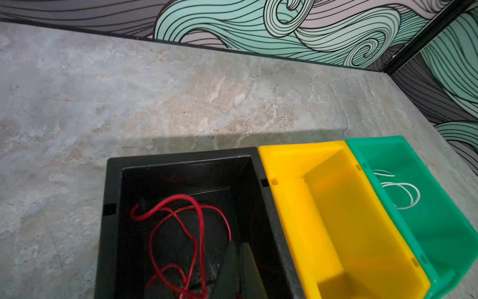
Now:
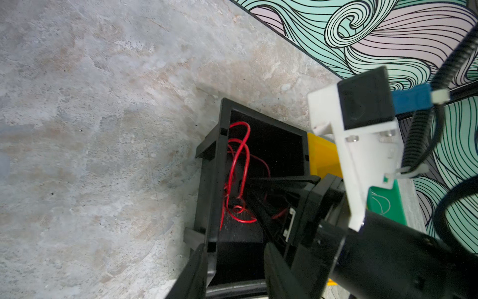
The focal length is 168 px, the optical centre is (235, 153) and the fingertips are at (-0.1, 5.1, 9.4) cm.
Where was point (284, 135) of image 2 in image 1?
[229, 165]
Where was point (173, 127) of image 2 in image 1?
[95, 210]
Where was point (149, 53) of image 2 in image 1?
[53, 135]
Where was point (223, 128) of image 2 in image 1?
[108, 204]
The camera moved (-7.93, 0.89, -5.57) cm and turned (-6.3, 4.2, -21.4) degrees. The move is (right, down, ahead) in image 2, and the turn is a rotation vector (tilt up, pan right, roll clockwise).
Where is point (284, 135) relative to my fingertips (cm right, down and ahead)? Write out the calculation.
Same point in image 1: (229, 165)
Lens distortion: small
Without the rotation = (229, 165) rotated by (6.3, -4.2, 21.4) degrees = (216, 142)
Shift in x = 216 - 284 = -68 px
Pixels from centre = 216 - 235 = -19 px
Depth = (focal length × move right - pixels from centre × move ahead) / shift = (168 × (-7.93) - (-19) × (-5.57)) / (-68) = (-1332.24 - 105.83) / (-68) = -1438.07 / (-68) = 21.1 cm
Right of the camera ≈ 6.2 cm
Down from the camera ≈ -2.1 cm
Offset = (right, down, depth) - fingertips = (6.2, -2.1, 21.1) - (-0.1, 5.1, 9.4) = (6.3, -7.2, 11.7) cm
Is that point where the fingertips would close? no
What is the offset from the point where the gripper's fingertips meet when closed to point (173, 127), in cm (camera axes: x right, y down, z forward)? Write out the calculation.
Same point in image 1: (95, 210)
Lens distortion: small
Without the rotation = (95, 210) rotated by (6.3, -4.2, 21.4) degrees = (66, 134)
Shift in x = 66 - 173 = -107 px
Pixels from centre = 66 - 235 = -169 px
Depth = (focal length × move right - pixels from centre × move ahead) / shift = (168 × (-7.93) - (-169) × (-5.57)) / (-107) = (-1332.24 - 941.33) / (-107) = -2273.57 / (-107) = 21.2 cm
Right of the camera ≈ -7.9 cm
Down from the camera ≈ -3.1 cm
Offset = (right, down, depth) - fingertips = (-7.9, -3.1, 21.2) - (-0.1, 5.1, 9.4) = (-7.8, -8.2, 11.8) cm
Is that point where the fingertips would close? no
